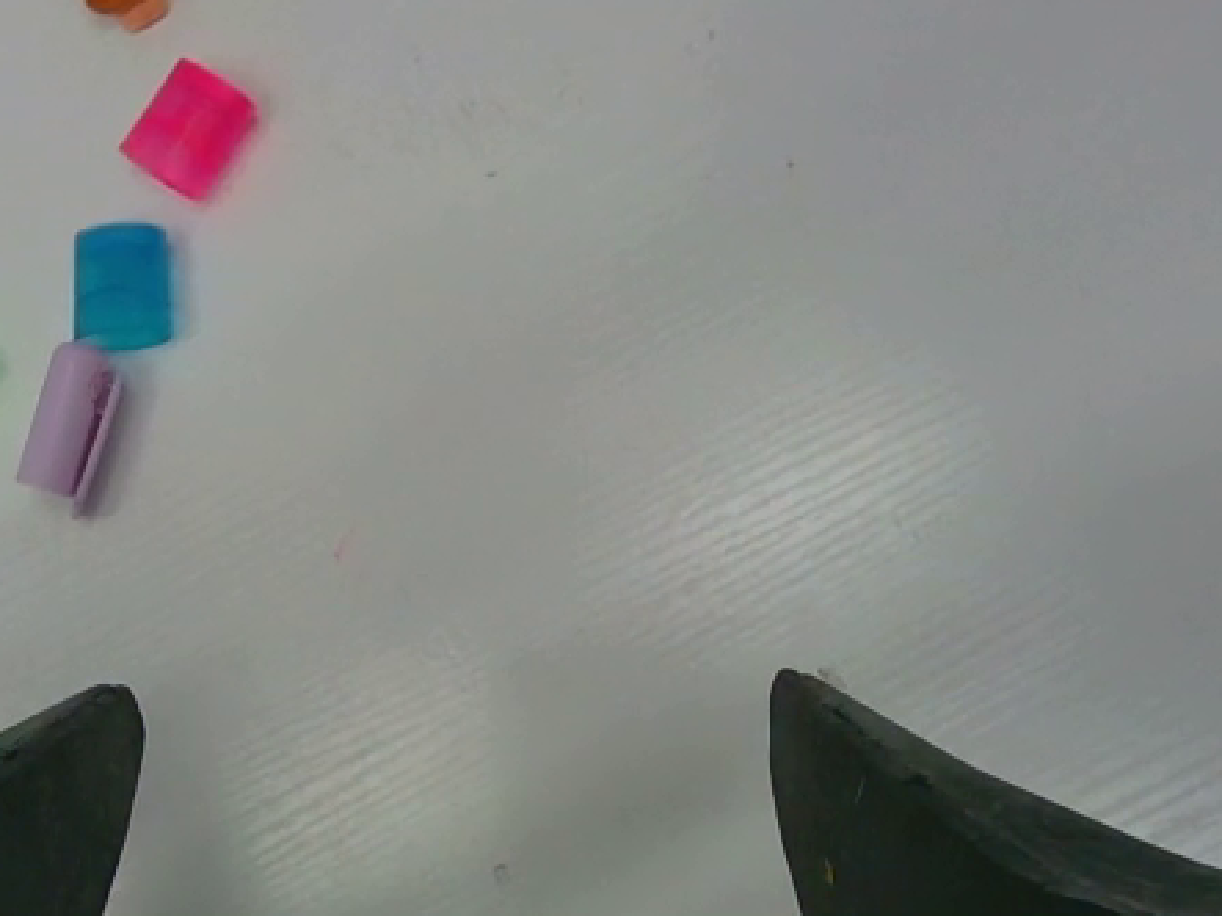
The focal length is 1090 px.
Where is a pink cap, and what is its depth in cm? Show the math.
Position in the image: (197, 120)
Endpoints: (160, 177), (225, 81)
Span in the image = √((225 − 160)² + (177 − 81)²) = 116 px
Real span ≈ 3.1 cm
Depth = focal length × real span ÷ span in the image = 1090 × 3.1 ÷ 116 = 29.1 cm
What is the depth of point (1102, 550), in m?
0.250
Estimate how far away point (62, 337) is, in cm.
30.3
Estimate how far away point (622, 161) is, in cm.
27.9
